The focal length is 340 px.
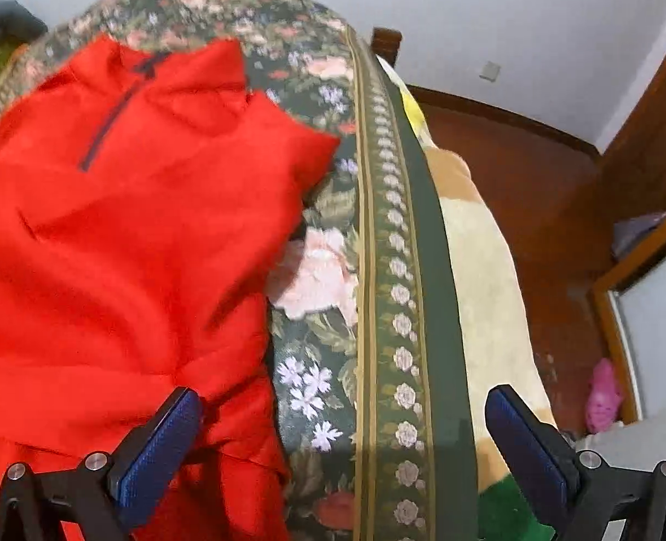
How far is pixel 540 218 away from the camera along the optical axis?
1093 millimetres

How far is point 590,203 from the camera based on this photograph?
1.217m

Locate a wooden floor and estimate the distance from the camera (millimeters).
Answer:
(531, 183), 1204 millimeters

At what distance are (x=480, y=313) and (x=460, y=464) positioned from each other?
0.323 feet

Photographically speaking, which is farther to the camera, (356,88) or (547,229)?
(547,229)

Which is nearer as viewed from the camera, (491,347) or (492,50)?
(491,347)

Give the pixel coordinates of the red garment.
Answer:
(93, 248)

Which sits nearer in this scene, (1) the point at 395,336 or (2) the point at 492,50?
(1) the point at 395,336

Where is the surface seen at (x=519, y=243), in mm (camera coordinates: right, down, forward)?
(624, -98, 1004)

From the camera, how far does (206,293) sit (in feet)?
0.450

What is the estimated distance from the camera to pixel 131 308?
0.134 meters

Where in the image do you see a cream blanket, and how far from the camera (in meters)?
(482, 276), 0.218 meters

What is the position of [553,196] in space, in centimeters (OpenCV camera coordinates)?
(93.1, -32.7, 118.4)

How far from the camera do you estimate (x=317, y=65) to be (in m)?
0.338

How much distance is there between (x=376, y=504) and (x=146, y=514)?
0.098 metres

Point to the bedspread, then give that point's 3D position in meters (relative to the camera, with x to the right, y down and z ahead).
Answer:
(334, 314), at (0.001, 0.022, 0.168)

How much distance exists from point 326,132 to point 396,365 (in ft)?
0.672

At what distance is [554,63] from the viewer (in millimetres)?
1118

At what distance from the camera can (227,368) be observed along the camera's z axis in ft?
0.405

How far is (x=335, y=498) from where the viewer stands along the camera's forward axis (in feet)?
0.394

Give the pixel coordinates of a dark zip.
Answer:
(101, 136)

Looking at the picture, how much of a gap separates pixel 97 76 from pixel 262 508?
37.3 cm
